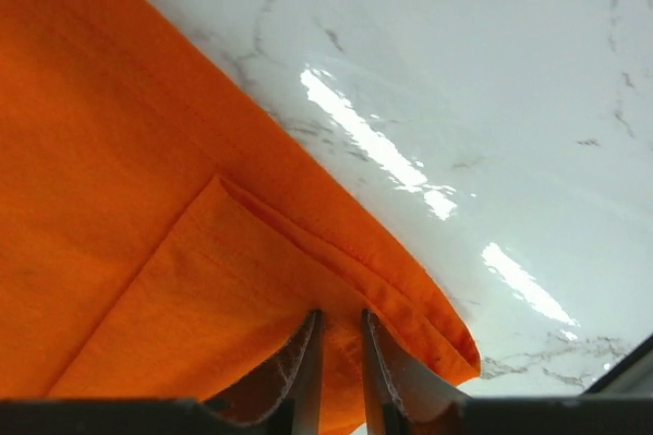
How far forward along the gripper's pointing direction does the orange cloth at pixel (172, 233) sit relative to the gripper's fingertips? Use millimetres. About 8 mm along the axis.
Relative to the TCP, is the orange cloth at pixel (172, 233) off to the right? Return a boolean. false
